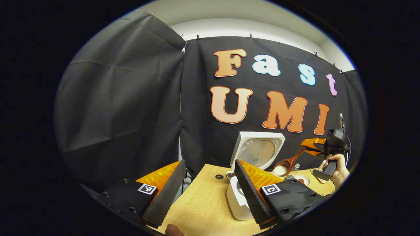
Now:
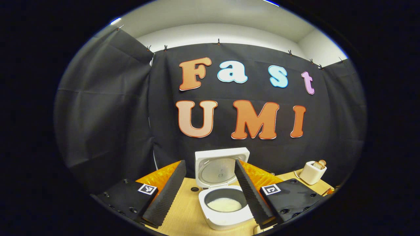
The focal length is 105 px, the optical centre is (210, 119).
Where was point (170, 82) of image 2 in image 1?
[204, 68]
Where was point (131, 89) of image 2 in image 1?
[165, 72]
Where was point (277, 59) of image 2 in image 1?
[305, 58]
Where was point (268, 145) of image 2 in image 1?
[294, 138]
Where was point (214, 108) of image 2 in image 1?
[249, 95]
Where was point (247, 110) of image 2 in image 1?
[279, 102]
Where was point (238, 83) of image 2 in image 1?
[272, 76]
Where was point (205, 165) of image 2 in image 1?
[247, 145]
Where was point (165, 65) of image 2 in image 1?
[199, 53]
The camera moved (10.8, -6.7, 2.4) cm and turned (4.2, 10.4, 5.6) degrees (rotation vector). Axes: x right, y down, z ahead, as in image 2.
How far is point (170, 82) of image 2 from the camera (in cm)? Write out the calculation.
In image 1: (204, 68)
Lens distortion: too large to triangulate
Depth by eye ≈ 83.3 cm
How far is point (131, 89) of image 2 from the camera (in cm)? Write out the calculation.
In image 1: (165, 72)
Lens distortion: too large to triangulate
Depth by eye ≈ 63.3 cm
